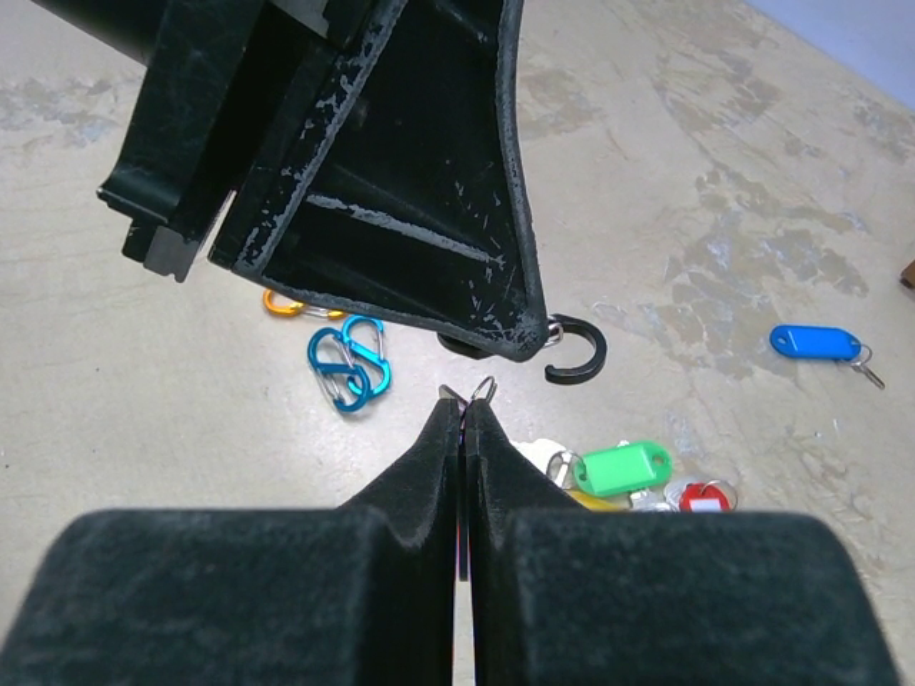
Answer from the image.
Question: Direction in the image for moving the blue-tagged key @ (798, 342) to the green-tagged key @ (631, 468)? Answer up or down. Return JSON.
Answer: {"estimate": "down"}

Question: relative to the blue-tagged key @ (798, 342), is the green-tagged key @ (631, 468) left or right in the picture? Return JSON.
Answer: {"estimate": "left"}

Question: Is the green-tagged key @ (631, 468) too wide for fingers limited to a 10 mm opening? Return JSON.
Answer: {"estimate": true}

